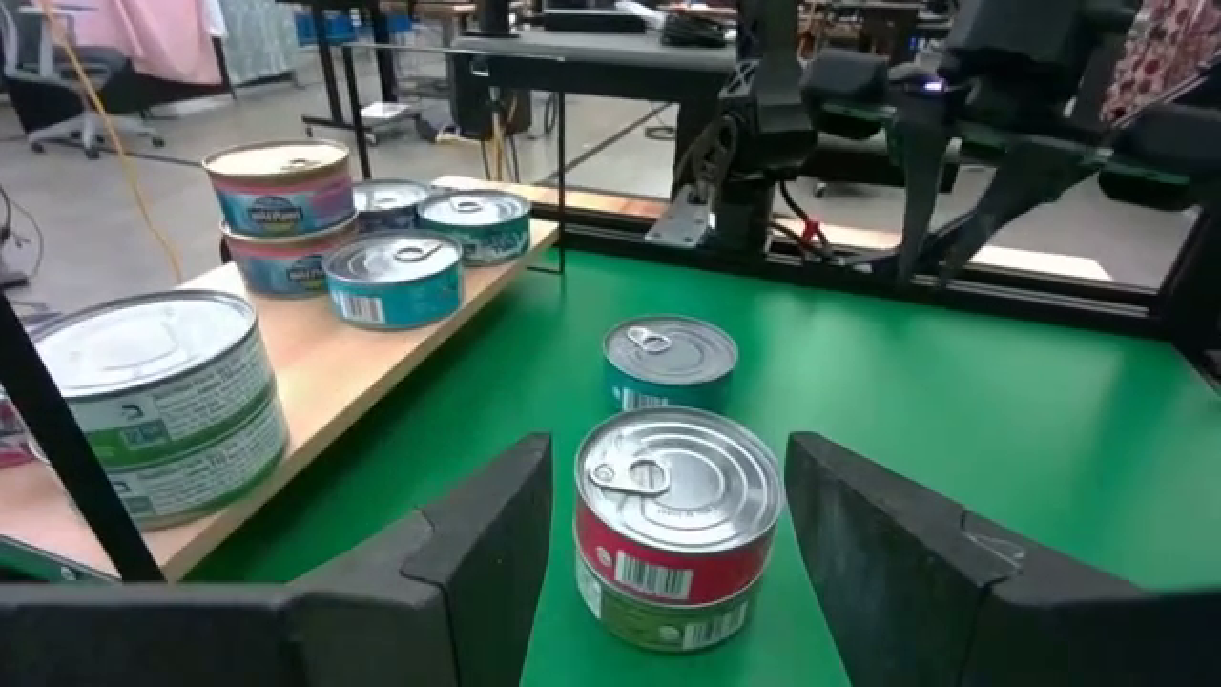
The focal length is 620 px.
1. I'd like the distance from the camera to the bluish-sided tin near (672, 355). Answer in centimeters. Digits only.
38.9
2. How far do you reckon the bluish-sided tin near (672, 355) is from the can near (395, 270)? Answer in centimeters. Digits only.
17.9
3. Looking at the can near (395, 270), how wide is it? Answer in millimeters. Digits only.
79
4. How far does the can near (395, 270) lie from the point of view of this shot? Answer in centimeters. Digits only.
37.9
